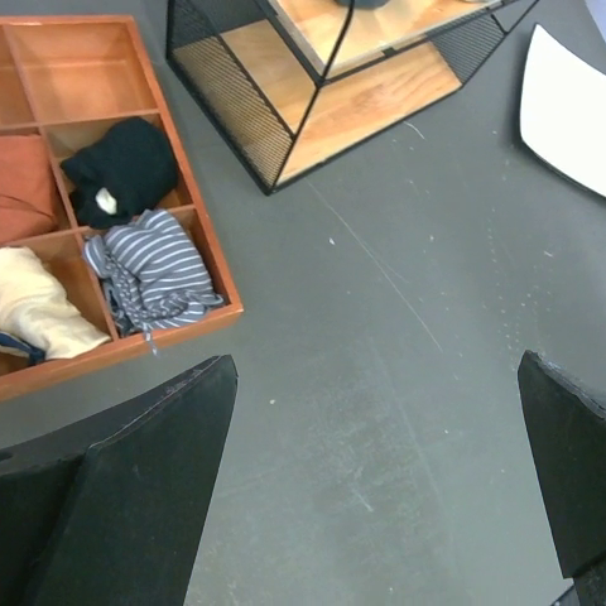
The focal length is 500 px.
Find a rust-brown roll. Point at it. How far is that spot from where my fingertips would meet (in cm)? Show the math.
Where the fingertips would meet: at (374, 367), depth ≈ 14.9 cm
Rust-brown roll: at (5, 190), depth ≈ 33.2 cm
Ahead = object depth - fingertip depth = 33.2 - 14.9 = 18.3 cm
Right of the fingertips ≈ -25.0 cm
Down from the fingertips ≈ -9.7 cm
Straight-line distance = √(ahead² + right² + down²) = √(18.3² + (-25.0)² + (-9.7)²) = 32.5 cm
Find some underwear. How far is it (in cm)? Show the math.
Position in the image: (128, 162)
Opposite edges: (71, 198), (170, 146)
Size in pixels = √((170 - 71)² + (198 - 146)²) = 112 px
True size ≈ 8.1 cm
Distance from the camera = focal length · true size / size in pixels = 500 · 8.1 / 112 = 36.2 cm
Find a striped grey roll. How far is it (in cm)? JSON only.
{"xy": [152, 269], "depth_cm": 34.4}
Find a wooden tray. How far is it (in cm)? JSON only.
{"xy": [179, 157], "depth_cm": 38.2}
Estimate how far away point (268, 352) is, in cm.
41.9
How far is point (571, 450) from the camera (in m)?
0.109
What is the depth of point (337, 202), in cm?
48.7
